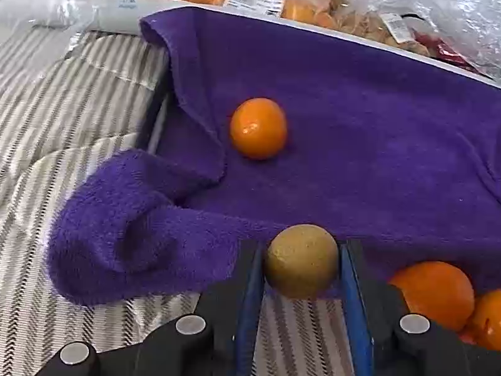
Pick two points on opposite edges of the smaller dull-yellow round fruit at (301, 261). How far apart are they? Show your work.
Real size ~ 2.3 cm
Opposite edges: (301, 224), (301, 298)
Size in pixels = 298 - 224 = 74 px
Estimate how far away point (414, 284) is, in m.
0.145
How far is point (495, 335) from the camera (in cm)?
14.4
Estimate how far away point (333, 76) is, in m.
0.308
